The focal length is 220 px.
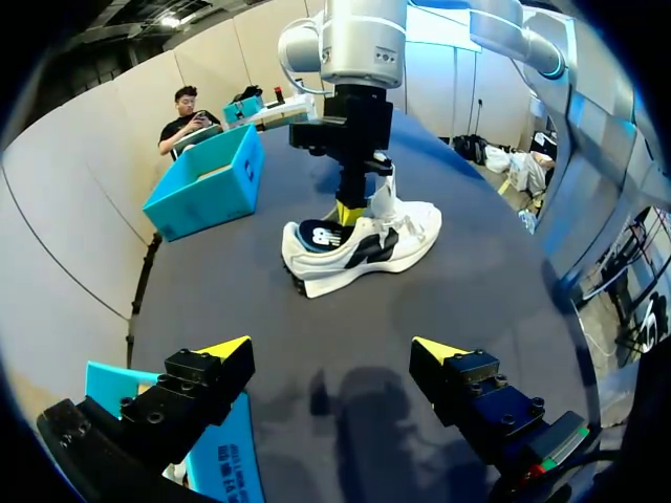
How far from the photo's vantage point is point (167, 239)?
1.680 feet

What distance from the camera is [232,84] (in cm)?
165.8

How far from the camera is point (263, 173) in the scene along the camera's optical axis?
647 millimetres

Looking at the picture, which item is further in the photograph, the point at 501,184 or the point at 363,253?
the point at 501,184

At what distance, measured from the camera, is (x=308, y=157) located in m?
0.67

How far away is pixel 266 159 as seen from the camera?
0.71 meters

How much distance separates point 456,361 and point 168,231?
670 millimetres

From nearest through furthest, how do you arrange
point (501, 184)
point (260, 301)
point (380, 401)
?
point (380, 401)
point (260, 301)
point (501, 184)

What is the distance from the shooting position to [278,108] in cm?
146.7

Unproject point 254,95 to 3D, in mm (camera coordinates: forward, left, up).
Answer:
(1390, 653, 1329)

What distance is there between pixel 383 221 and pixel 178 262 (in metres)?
0.49

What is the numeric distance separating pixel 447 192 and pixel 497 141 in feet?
8.60

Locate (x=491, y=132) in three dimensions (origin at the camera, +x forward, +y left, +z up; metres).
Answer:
(1.846, -1.896, 1.495)

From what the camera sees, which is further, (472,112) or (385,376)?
(472,112)

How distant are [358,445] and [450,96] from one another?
267.4 cm

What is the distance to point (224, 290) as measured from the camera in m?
0.39

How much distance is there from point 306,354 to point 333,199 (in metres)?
0.35

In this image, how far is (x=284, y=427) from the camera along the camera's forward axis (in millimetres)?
238

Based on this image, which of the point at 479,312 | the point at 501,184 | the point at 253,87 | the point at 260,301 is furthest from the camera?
the point at 501,184

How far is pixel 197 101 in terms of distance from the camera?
66.38 inches

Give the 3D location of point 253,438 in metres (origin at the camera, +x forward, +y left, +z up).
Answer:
(0.226, 0.117, -0.264)

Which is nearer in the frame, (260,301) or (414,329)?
(414,329)

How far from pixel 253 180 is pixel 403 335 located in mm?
525
